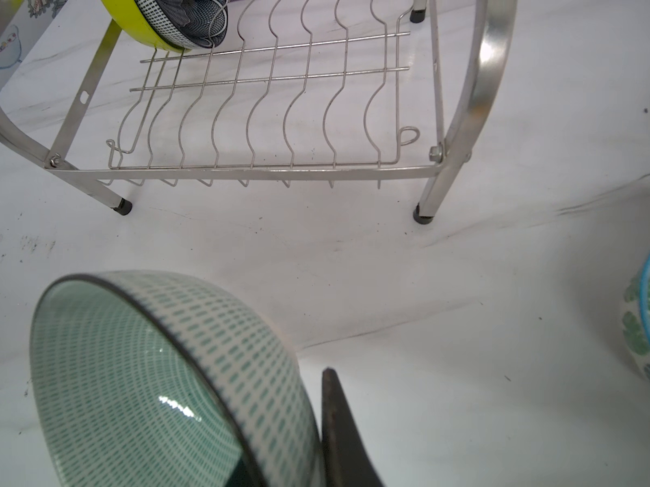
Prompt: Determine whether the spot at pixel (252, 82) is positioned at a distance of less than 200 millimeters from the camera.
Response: No.

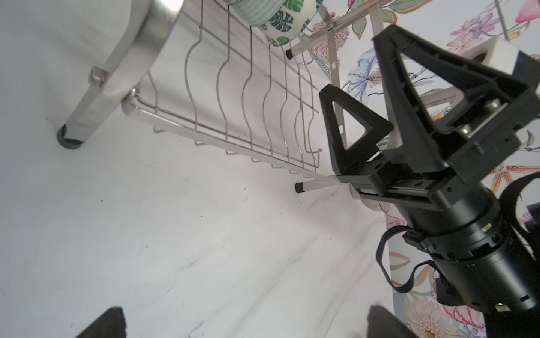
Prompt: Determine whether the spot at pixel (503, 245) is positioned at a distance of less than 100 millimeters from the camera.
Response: No.

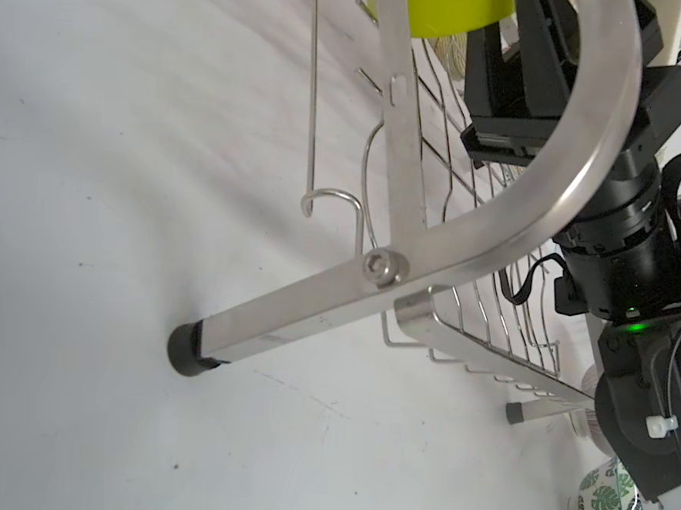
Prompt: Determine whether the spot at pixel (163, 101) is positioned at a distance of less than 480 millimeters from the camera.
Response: Yes.

